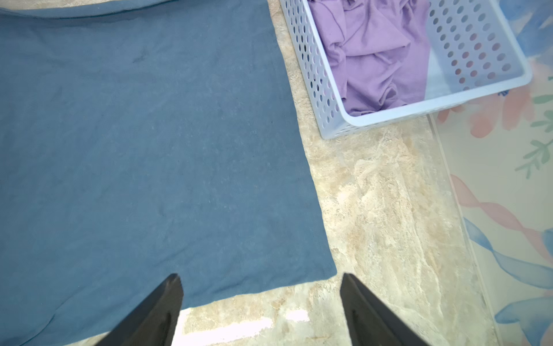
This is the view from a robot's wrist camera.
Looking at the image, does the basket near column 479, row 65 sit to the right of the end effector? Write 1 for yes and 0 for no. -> 1
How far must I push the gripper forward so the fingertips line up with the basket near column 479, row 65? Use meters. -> about 0.251 m
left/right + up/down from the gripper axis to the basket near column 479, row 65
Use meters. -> right by 0.303 m, up by 0.092 m
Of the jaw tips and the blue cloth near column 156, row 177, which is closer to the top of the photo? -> the blue cloth near column 156, row 177
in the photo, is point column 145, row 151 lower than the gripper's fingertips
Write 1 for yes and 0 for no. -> 0
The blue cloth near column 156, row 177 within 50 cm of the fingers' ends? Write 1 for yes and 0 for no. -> 1
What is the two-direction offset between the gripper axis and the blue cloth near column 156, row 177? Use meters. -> left by 0.150 m, down by 0.035 m
